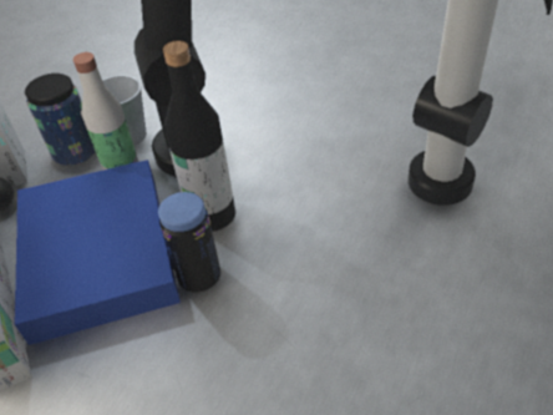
| the box located at 90,253 camera depth | 85.3 centimeters. |
| the point at 62,315 distance from viewpoint | 79.4 centimeters. |
| closest to lens, the point at 458,20 or the bottle located at 103,116 | The point at 458,20. |
| farther object (the point at 161,401 | the point at 24,253) | The point at 24,253. |
| depth of the point at 546,72 | 115.2 centimeters. |
